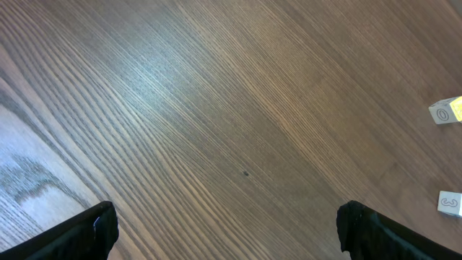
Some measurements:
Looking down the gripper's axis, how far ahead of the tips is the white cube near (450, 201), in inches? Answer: Approx. 7.3 inches.
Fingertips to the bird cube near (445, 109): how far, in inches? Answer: My estimate: 16.0 inches.
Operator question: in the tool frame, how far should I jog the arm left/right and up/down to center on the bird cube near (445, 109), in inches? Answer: The in-plane displacement from the gripper axis to the bird cube near (445, 109) amounts to 12.4 inches to the right and 2.0 inches down.
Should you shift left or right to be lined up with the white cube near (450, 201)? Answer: right
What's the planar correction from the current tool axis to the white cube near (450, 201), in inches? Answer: It's 12.3 inches to the right and 6.5 inches down in the gripper's frame.
